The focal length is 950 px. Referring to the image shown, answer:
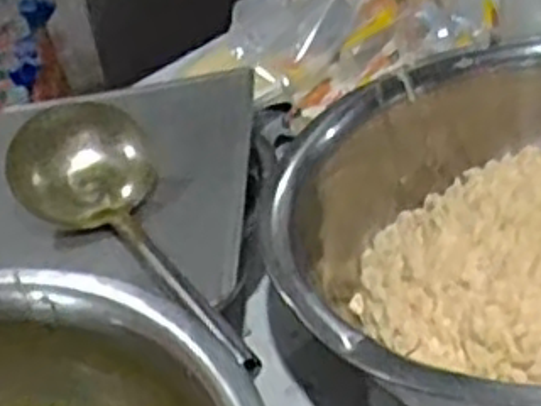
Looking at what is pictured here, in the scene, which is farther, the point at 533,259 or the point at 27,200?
the point at 27,200

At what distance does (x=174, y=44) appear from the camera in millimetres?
1690

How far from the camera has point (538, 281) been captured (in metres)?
0.832

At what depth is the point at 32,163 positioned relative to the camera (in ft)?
3.265

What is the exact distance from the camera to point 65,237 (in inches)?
39.60

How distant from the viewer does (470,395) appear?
68.3 centimetres

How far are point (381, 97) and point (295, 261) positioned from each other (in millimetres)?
241

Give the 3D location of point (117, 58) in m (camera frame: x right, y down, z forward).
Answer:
(-0.268, -0.257, 1.719)

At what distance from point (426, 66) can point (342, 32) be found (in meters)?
0.381

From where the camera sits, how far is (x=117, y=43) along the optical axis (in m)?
1.715

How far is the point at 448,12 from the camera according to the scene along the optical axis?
53.89 inches

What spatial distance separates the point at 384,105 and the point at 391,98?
0.012 m

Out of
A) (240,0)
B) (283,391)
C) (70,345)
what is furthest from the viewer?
(240,0)

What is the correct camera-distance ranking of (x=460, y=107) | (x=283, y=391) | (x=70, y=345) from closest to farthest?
(x=70, y=345) → (x=283, y=391) → (x=460, y=107)

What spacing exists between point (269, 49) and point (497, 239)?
65.9cm

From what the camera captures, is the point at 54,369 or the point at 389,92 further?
the point at 389,92

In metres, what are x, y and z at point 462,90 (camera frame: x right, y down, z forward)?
(0.229, -0.134, 1.110)

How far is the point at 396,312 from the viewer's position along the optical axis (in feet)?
2.879

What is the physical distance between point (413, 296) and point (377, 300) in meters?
0.043

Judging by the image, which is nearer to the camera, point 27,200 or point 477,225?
point 477,225

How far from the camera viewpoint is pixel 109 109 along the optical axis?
1.018 m

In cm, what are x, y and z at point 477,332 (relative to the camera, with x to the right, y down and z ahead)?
(17.6, 11.1, 79.9)

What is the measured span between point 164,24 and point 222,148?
71.6cm
